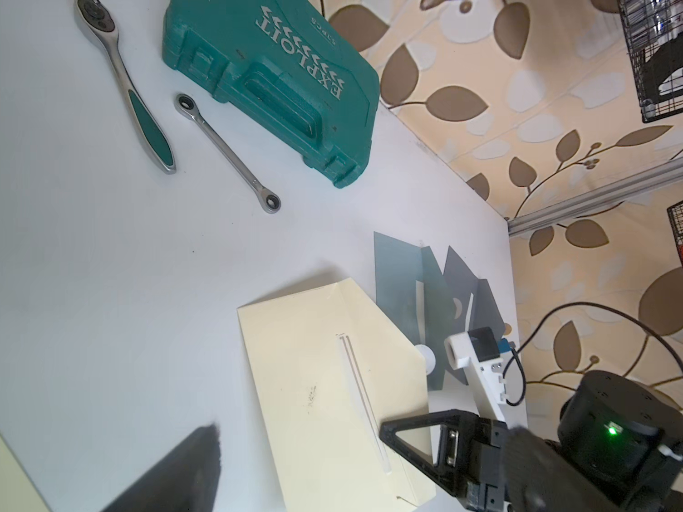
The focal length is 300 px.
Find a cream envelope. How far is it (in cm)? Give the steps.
Pixel: (338, 369)
Edges: (268, 433), (426, 393)
Size in pixels = sqrt((426 - 268)**2 + (433 - 393)**2) = 163 px
True size ~ 16.1 cm
Distance from the camera = focal length * true size / size in pixels = 300 * 16.1 / 163 = 29.6 cm
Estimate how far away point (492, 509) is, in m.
0.244
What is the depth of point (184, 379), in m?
0.256
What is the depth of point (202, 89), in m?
0.323
